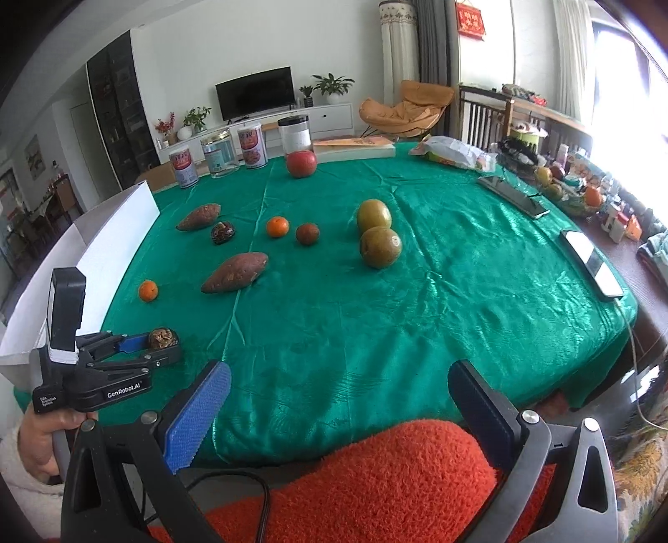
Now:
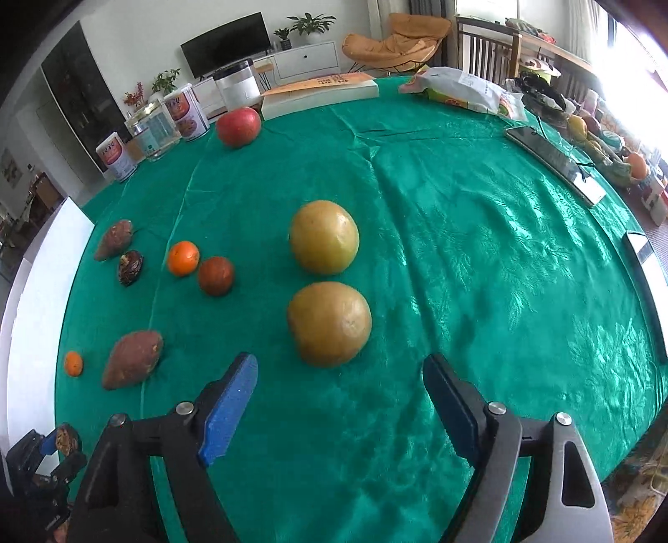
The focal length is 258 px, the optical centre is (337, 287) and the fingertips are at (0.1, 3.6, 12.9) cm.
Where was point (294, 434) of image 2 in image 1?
[360, 302]
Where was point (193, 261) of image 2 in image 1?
[287, 228]
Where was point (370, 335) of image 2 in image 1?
[399, 261]
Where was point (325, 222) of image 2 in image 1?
[378, 206]
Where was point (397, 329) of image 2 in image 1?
[412, 260]
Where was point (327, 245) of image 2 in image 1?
[379, 216]
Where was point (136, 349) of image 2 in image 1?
[251, 260]
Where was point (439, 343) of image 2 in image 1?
[435, 265]
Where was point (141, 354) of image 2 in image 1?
[253, 264]
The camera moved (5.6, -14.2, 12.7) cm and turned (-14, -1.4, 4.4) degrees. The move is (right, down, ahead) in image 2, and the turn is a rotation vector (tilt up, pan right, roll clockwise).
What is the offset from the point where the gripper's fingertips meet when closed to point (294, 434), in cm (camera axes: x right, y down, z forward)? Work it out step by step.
Match in image 1: (360, 302)
Lens distortion: too large to triangulate
Depth ~ 13.9 cm
Right of the camera ~ -2.7 cm
Down from the camera ~ 9.1 cm
From the fingertips = (right, down, depth) - fingertips = (-2.7, 9.1, 13.9) - (0.1, 3.6, 12.9) = (-2.8, 5.5, 1.0) cm
If I closed now, would that point be between the fingertips? no
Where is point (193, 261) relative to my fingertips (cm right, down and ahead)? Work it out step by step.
Match in image 1: (287, 228)
Lens distortion: large, but it mostly cancels out here
Corrected for the turn = (287, 228) rotated by (14, 1.4, -4.4) degrees = (282, 161)
Parallax in y = 161 - 261 = -100 px
Pixels from centre = 161 - 287 = -126 px
Depth = (focal length * move down - pixels from centre * move ahead) / parallax = (258 * (-14.2) - (-126) * 12.7) / (-100) = (-3663.6 - (-1600.2)) / (-100) = -2063.4 / (-100) = 20.6 cm
Right of the camera ~ -13.1 cm
Down from the camera ~ -2.3 cm
From the fingertips = (right, down, depth) - fingertips = (-13.1, -2.3, 20.6) - (0.1, 3.6, 12.9) = (-13.2, -5.9, 7.7) cm
If I closed now, would that point be between the fingertips? no
